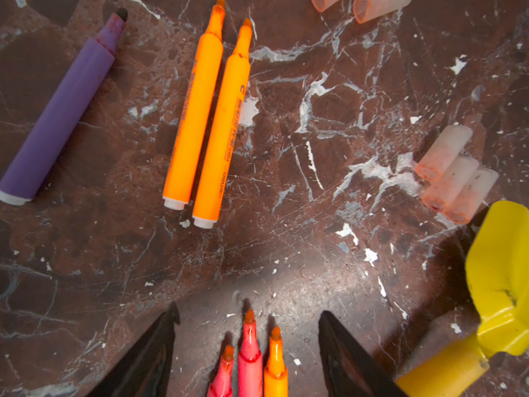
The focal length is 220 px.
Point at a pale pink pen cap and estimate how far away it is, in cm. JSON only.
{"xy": [462, 208], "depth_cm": 14.7}
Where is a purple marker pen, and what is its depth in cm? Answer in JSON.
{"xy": [34, 159], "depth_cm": 12.4}
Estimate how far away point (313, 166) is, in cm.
15.0
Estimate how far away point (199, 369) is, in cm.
14.4
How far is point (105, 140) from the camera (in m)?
0.139
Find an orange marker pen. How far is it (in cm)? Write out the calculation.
Location: (178, 186)
Endpoints: (185, 101), (210, 107)
Size in the image = √((210 − 185)² + (107 − 101)²) = 26 px
True size ≈ 1.5 cm
Distance from the camera = focal length × true size ÷ size in the image = 220 × 1.5 ÷ 26 = 12.7 cm
